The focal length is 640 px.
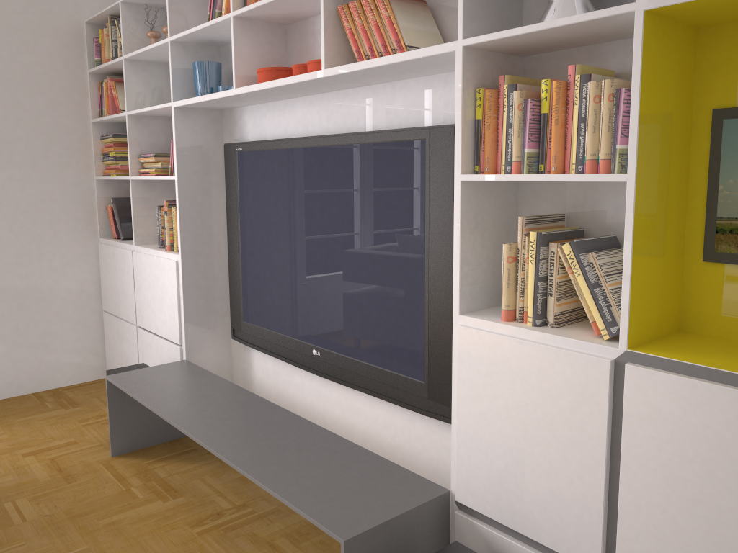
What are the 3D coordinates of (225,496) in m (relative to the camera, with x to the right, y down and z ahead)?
(-0.65, 1.06, 2.90)

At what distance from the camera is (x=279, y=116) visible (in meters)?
3.11

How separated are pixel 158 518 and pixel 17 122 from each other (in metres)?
2.77

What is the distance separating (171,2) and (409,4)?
166cm

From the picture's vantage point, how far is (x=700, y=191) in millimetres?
1657

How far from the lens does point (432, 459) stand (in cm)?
252

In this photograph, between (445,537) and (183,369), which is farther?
(183,369)

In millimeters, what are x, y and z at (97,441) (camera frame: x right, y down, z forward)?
(-1496, 982, 3523)

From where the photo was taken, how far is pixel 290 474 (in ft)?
7.14

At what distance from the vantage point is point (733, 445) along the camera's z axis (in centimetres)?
137

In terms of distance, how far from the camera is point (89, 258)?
4463 mm

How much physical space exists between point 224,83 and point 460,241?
6.90 ft

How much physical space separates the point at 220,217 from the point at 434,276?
1708 mm

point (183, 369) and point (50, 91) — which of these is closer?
point (183, 369)

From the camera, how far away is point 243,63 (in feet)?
9.43

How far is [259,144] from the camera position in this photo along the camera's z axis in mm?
3121

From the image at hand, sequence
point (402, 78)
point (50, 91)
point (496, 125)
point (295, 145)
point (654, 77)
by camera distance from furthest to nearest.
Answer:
point (50, 91) → point (295, 145) → point (402, 78) → point (496, 125) → point (654, 77)

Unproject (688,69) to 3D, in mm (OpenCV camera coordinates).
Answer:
(807, -489, 1613)

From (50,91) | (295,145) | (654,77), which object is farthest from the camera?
(50,91)

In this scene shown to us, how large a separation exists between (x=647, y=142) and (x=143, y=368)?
2773 mm

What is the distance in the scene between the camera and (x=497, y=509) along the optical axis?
1.89 m

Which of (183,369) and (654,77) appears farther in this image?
(183,369)

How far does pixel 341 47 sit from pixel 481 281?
3.45ft
